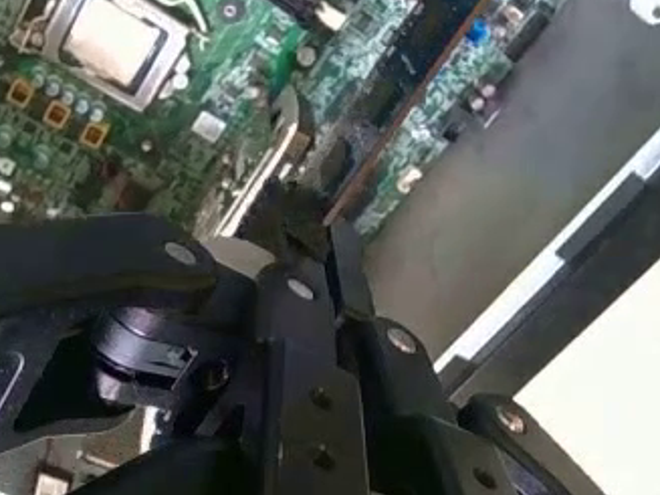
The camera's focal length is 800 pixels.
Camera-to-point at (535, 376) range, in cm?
25.9
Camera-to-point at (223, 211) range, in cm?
32.6
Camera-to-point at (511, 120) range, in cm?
34.9
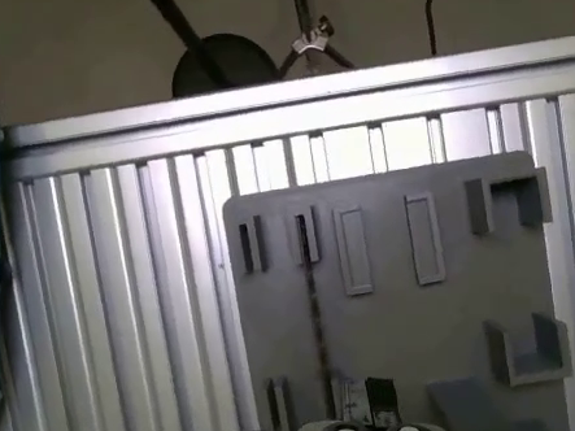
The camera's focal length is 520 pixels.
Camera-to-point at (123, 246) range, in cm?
35.7
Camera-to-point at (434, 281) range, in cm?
32.0
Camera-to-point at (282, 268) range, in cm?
33.8
